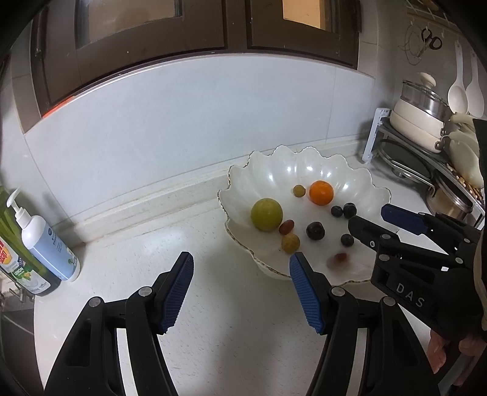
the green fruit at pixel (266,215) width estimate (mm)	46
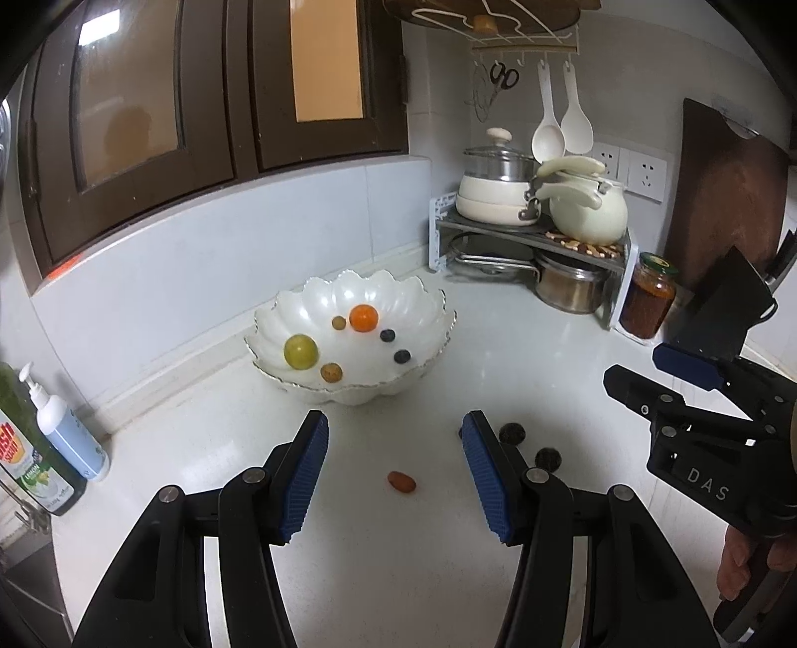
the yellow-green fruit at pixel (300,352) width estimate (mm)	46
